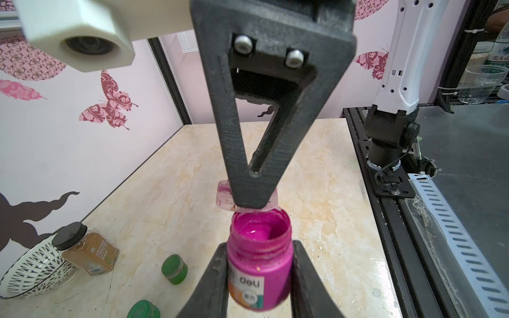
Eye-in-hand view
1. Please state which is smaller in reality, the spice jar at (82, 245) or the lid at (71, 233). Format: JSON
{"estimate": "lid"}
2. Which horizontal direction in the frame leads the magenta paint jar at (258, 245) to the green paint jar at (174, 268)? Format: JSON
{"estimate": "left"}
3. Which way must the spice jar at (82, 245) move to reach the green paint jar at (174, 268), left or right? Format: JSON
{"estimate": "right"}
